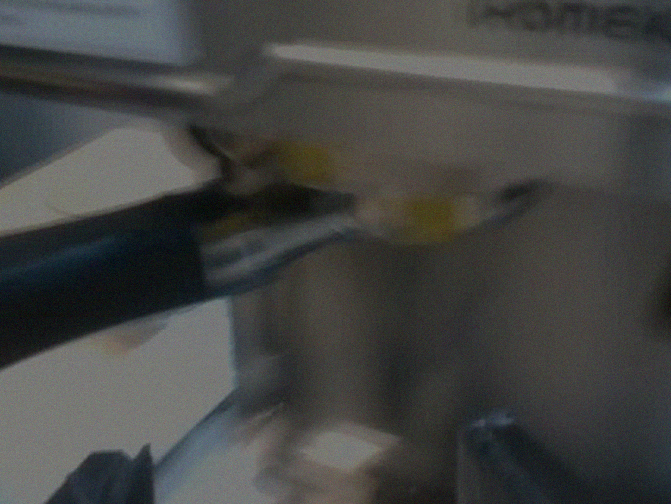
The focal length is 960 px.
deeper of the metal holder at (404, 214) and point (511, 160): metal holder at (404, 214)
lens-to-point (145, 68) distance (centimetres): 17.5
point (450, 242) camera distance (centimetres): 29.2
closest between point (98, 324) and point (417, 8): point (417, 8)
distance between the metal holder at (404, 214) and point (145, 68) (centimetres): 7.6
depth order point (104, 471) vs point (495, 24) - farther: point (495, 24)
